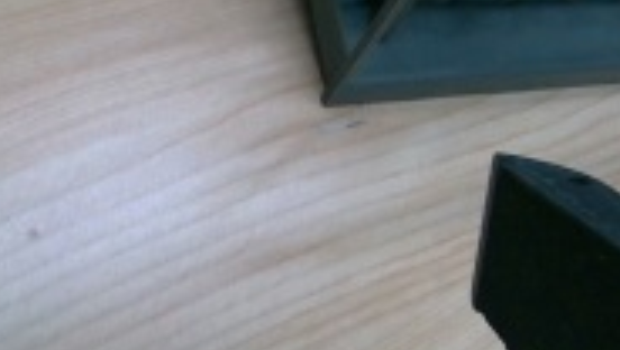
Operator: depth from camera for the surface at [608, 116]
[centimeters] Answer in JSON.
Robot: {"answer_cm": 31.9}
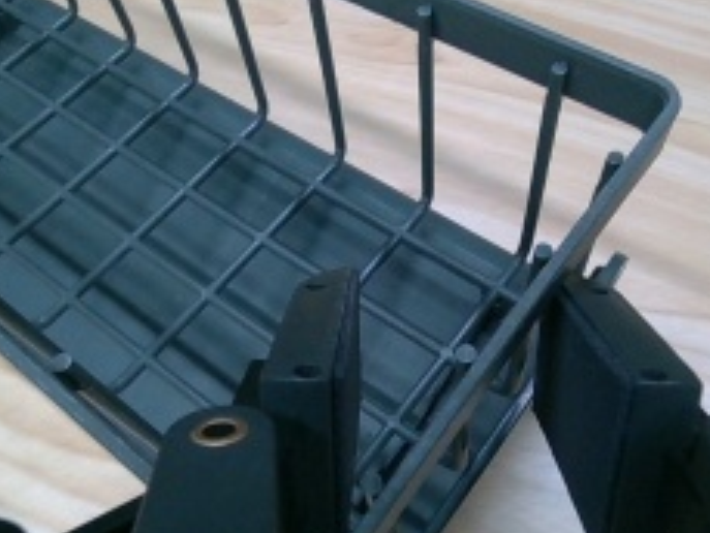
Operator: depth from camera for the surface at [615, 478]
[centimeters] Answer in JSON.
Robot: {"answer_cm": 7.7}
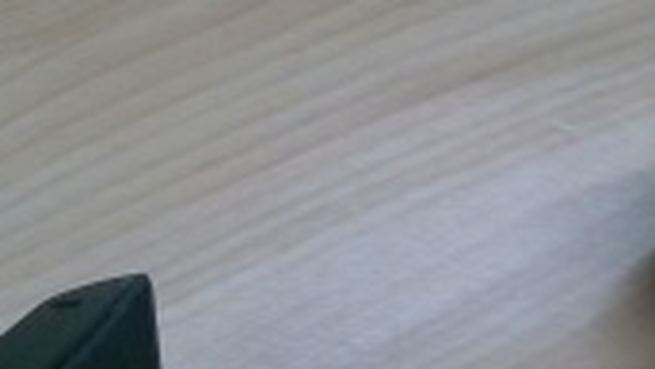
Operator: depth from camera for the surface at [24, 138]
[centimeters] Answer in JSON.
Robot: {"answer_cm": 18.7}
